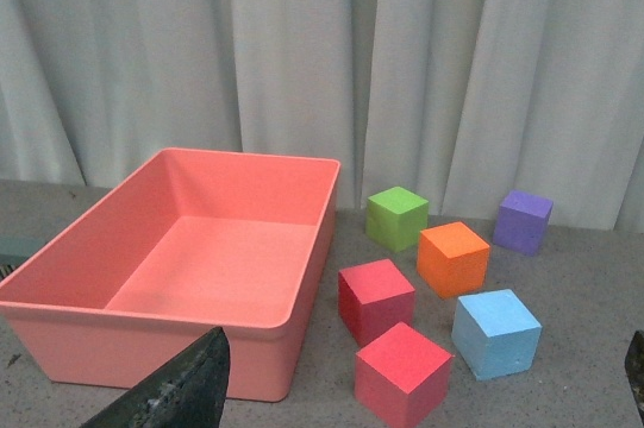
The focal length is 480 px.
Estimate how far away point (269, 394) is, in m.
0.415
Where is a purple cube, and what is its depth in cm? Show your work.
Location: (525, 213)
Opposite edges: (514, 248), (529, 194)
Apparent size = sqrt((529 - 514)^2 + (248 - 194)^2) = 56 px
Physical size: about 7.9 cm
Depth = focal length * physical size / apparent size = 480 * 7.9 / 56 = 67.7 cm
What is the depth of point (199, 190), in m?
0.662
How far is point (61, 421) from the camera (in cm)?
39.6
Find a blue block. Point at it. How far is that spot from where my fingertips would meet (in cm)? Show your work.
Where the fingertips would meet: pixel (428, 345), depth: about 10.2 cm
Blue block: pixel (495, 332), depth: about 43.0 cm
Forward = object depth - fingertip depth = 43.0 - 10.2 = 32.8 cm
Right of the fingertips: about 9.5 cm
Down from the fingertips: about 4.8 cm
Straight-line distance = sqrt(forward^2 + right^2 + down^2) = sqrt(32.8^2 + 9.5^2 + 4.8^2) = 34.5 cm
